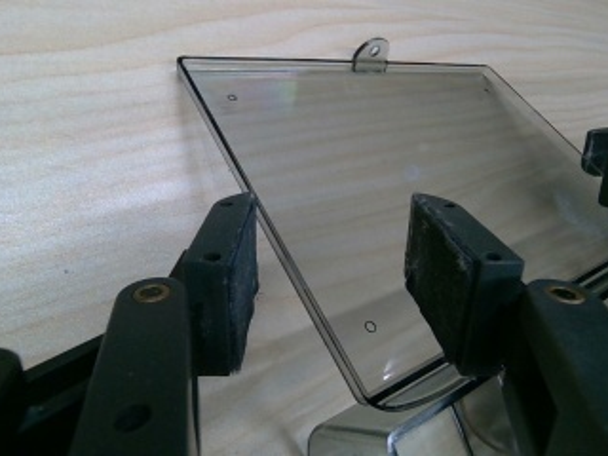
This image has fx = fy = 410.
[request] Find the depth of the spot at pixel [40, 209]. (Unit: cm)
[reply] 10.9
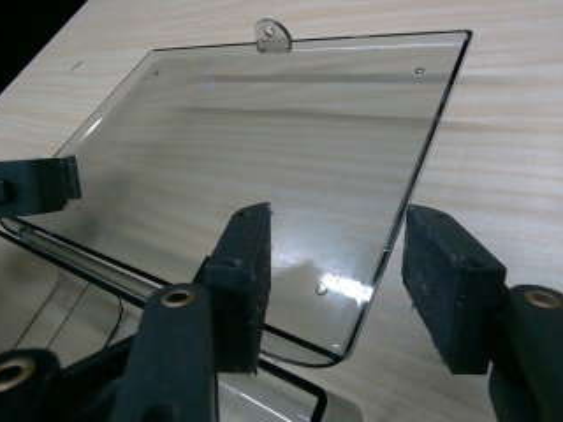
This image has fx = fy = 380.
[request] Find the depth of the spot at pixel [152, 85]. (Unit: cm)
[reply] 28.8
